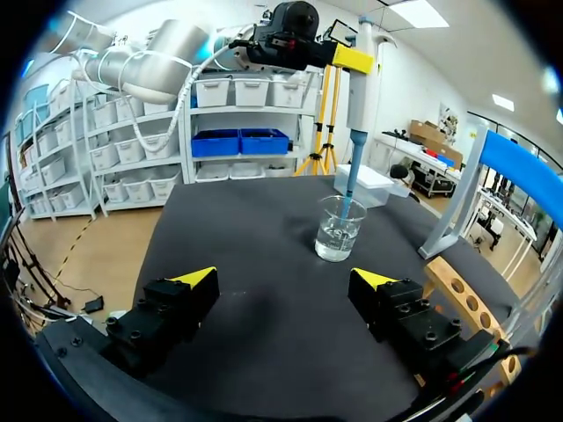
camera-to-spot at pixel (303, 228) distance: 0.34m
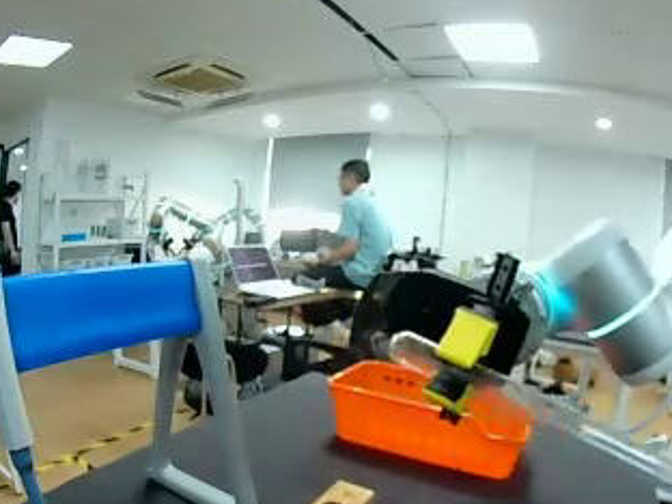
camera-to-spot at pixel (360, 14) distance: 2.85m
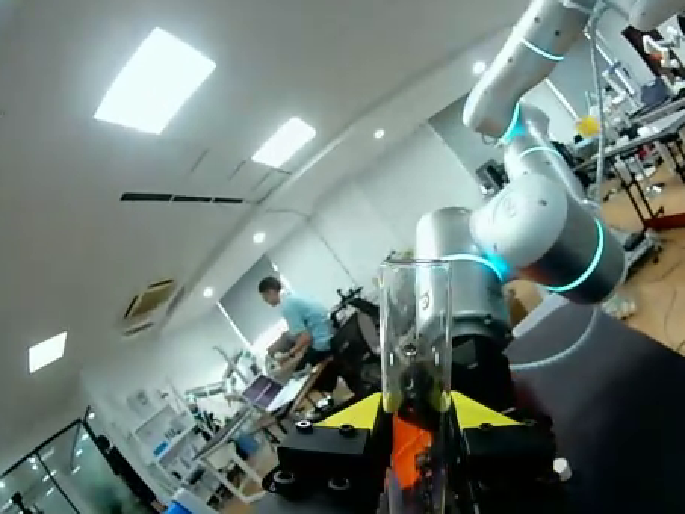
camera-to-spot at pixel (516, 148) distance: 0.46m
